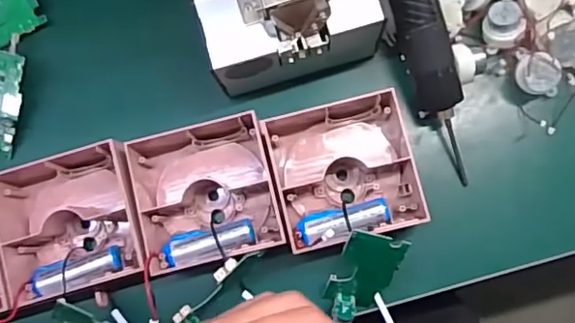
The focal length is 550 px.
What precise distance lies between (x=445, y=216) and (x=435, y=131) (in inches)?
2.72

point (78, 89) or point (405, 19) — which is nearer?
point (405, 19)

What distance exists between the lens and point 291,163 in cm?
43.4

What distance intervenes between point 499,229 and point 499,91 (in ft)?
0.369

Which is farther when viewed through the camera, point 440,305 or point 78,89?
point 440,305

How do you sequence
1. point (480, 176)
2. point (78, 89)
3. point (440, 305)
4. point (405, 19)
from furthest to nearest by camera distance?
point (440, 305)
point (78, 89)
point (480, 176)
point (405, 19)

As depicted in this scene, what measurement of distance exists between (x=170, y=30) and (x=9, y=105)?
165 mm

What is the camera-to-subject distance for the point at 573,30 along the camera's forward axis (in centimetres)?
41.5

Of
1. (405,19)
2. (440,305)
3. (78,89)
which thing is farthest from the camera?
(440,305)

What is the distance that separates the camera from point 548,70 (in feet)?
1.346

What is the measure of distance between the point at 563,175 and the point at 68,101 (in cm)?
43.1

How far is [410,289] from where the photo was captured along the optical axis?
43.3cm

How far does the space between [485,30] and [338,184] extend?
0.169 meters

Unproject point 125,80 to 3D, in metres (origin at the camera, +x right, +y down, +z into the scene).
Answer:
(-0.155, -0.077, 0.524)

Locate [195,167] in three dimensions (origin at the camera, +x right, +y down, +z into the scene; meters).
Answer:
(-0.073, 0.005, 0.434)

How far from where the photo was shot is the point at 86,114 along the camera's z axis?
50.4cm

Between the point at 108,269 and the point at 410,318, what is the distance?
33.6 cm

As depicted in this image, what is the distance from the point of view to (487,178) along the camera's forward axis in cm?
44.7

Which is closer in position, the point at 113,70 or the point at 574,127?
the point at 574,127

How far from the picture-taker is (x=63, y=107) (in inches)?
19.32

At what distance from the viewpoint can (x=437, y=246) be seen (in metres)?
0.438

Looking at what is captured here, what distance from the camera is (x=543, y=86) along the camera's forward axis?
416 millimetres

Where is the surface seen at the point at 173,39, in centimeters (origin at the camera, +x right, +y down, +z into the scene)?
(-11.2, -12.0, 54.0)
